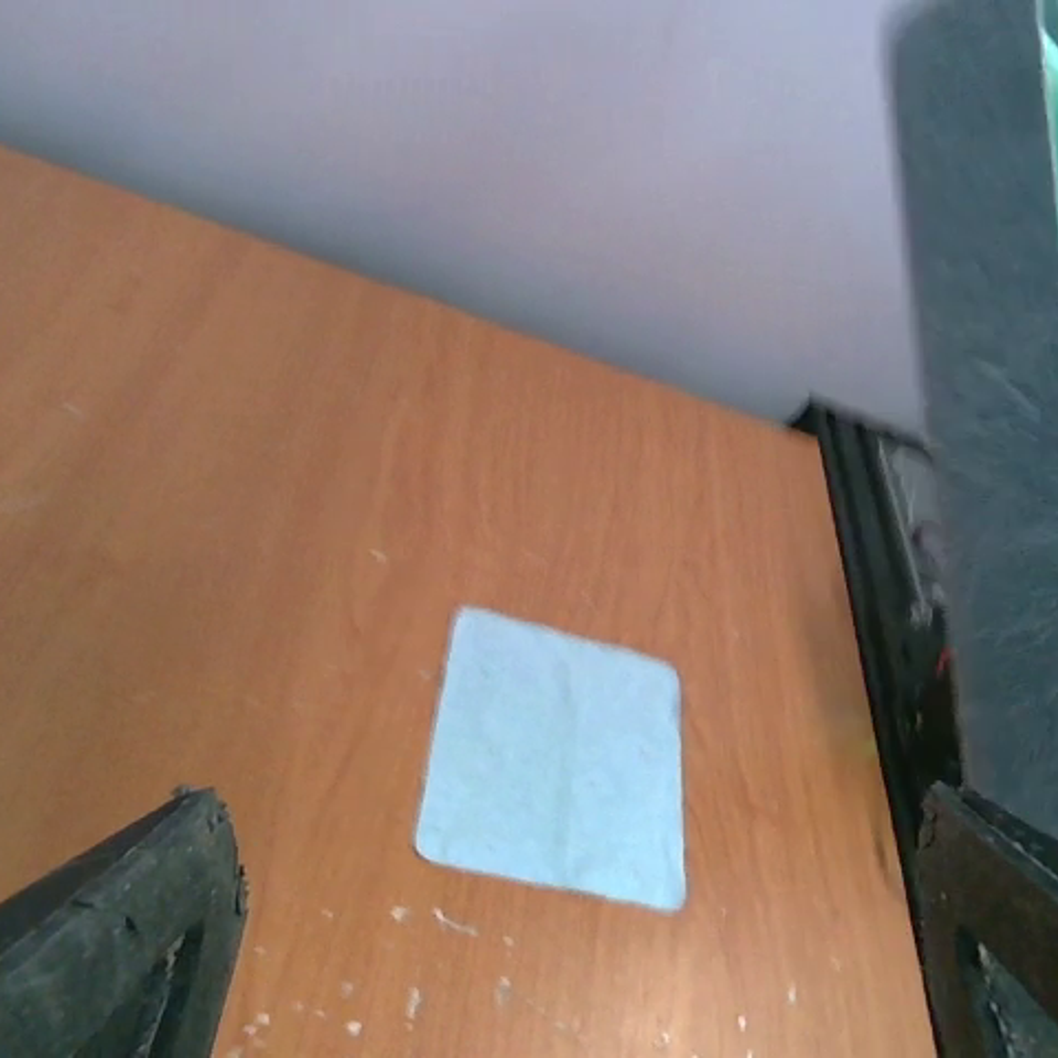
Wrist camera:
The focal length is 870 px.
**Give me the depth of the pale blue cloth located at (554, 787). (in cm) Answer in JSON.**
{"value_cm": 42.4}

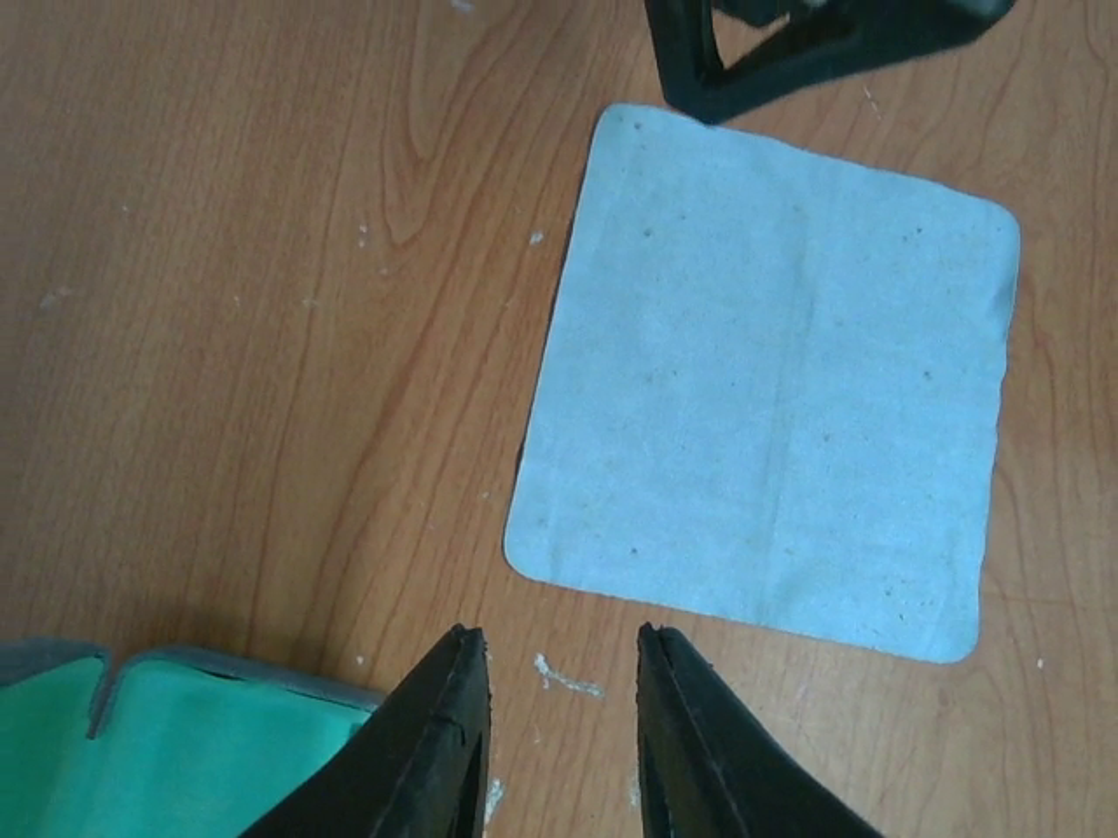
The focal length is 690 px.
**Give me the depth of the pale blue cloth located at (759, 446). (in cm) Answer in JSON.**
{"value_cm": 19.2}

